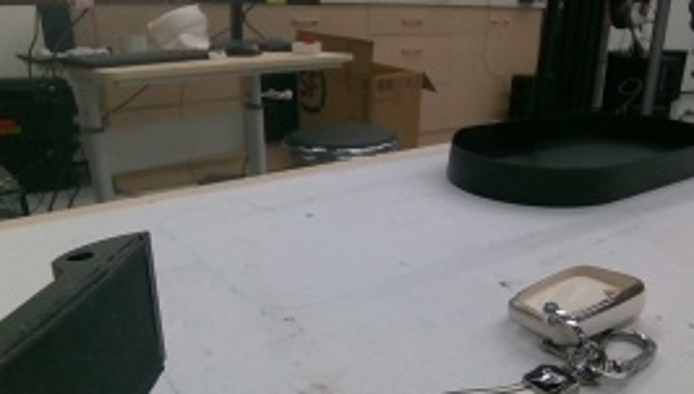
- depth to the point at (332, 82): 8.0 ft
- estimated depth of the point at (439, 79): 10.0 ft
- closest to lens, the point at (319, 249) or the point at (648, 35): the point at (319, 249)
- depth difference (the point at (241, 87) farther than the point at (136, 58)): 1.8 ft
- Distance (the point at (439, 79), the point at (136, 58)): 6.1 ft
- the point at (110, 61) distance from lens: 4.8 ft
